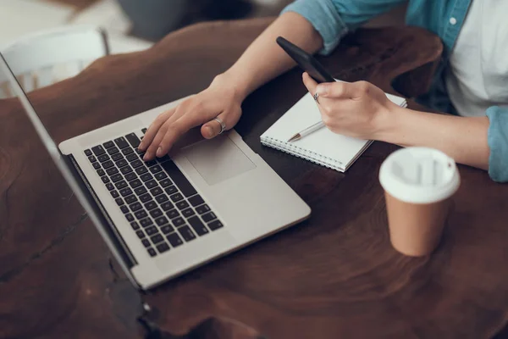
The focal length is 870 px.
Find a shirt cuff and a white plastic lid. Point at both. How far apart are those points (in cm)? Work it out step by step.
Shirt cuff: at (498, 143), depth ~ 114.6 cm
White plastic lid: at (419, 175), depth ~ 100.1 cm
Offset in the image plane ~ 13.8 cm
Depth offset = 114.6 - 100.1 = 14.5 cm
Straight-line distance = sqrt(offset in the image plane**2 + depth offset**2) = sqrt(13.8**2 + 14.5**2) = 20.0 cm
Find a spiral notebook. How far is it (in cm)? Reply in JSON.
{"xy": [318, 139], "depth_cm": 124.3}
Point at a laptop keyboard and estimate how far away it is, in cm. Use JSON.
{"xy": [152, 195], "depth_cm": 117.7}
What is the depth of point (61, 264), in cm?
111.7
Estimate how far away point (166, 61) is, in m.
1.484
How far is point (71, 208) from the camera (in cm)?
119.6
